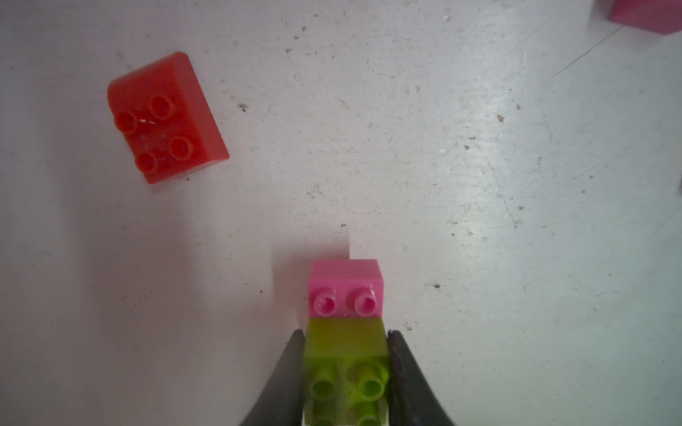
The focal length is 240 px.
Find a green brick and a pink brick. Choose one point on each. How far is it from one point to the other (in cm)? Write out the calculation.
Green brick: at (346, 347), depth ≈ 8.1 cm
Pink brick: at (344, 281), depth ≈ 9.4 cm
Offset in the image plane ≈ 1.7 cm
Depth offset = 9.4 − 8.1 = 1.3 cm
Distance = √(offset in the image plane² + depth offset²) = √(1.7² + 1.3²) = 2.1 cm
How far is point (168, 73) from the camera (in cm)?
9.5
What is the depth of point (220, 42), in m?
0.11
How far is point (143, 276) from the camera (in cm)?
13.7
